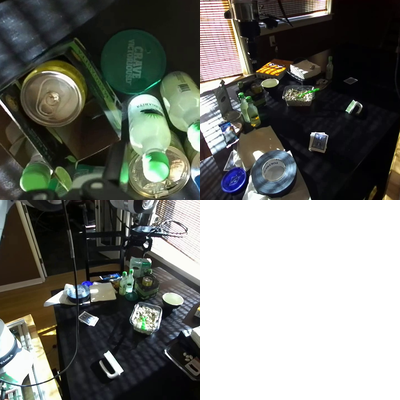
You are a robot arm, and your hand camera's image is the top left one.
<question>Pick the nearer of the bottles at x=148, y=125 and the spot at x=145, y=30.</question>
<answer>bottles at x=148, y=125</answer>
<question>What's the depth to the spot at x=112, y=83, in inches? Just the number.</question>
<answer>17.1</answer>
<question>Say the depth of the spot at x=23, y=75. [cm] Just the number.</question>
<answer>32.8</answer>
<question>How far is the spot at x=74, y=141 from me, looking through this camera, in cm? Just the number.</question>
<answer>37.2</answer>
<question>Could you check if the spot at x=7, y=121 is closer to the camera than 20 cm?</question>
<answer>No</answer>
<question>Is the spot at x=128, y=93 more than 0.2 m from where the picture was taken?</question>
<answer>Yes</answer>
